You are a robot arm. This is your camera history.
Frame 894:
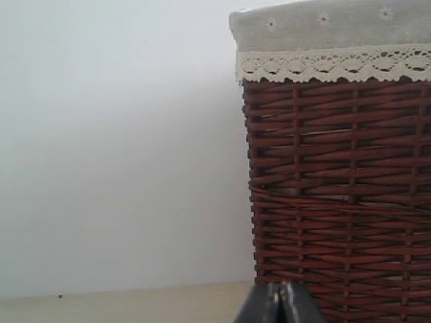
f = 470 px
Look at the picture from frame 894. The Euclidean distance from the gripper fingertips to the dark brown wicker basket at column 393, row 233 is 26.3 cm.
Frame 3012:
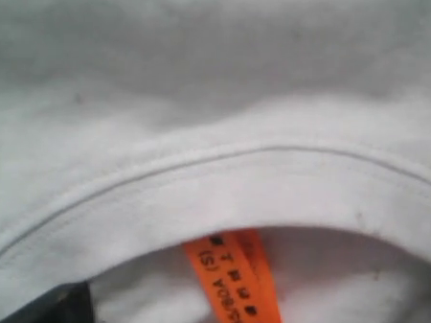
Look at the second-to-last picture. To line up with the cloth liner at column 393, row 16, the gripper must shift right.
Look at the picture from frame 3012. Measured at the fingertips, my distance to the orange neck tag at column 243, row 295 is 1.1 cm.
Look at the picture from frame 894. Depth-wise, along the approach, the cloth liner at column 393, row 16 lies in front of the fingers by 24.3 cm.
